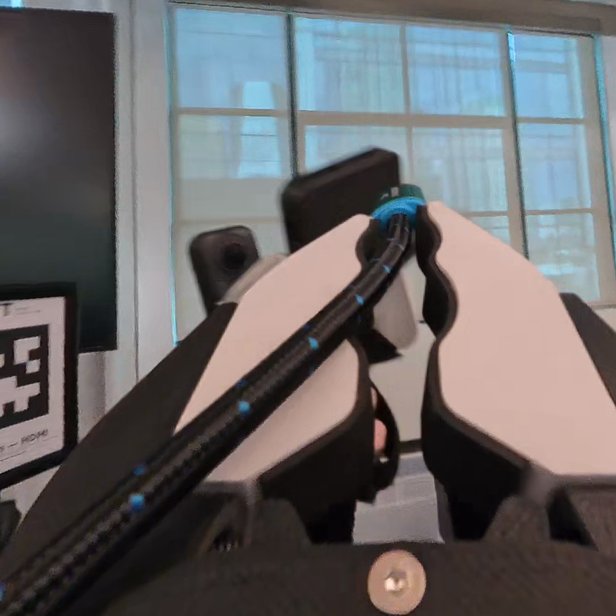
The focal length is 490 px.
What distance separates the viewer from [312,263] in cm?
10.7

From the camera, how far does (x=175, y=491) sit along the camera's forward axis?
0.227ft

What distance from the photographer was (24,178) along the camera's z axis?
4.764 feet

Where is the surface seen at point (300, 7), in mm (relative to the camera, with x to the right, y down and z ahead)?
(-35, -1914, 2916)

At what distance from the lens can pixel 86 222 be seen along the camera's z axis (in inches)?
57.86

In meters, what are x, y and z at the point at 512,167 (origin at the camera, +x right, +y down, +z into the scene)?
(1.452, -0.998, 3.120)

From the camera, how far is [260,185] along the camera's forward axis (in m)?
3.05

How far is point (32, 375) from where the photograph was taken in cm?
92.7

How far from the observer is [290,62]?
301.4cm

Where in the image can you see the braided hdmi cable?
(225, 410)

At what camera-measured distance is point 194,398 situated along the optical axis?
0.08 meters
